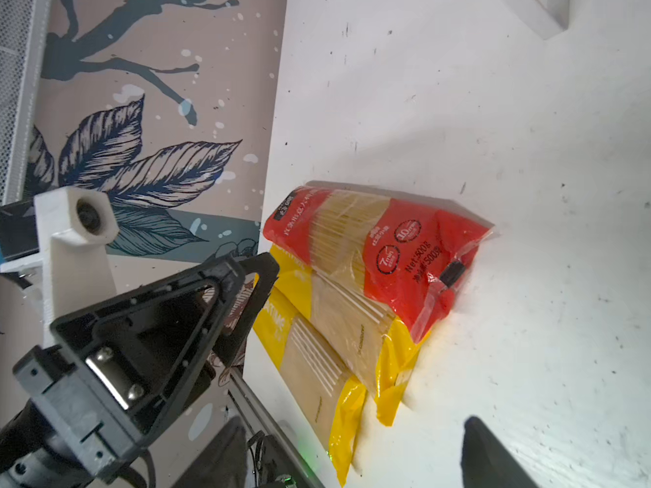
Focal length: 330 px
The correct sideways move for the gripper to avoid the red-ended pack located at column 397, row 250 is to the left.
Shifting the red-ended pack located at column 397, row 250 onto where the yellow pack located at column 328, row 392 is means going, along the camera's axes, 0.055 meters left, 0.128 meters down and 0.080 meters forward.
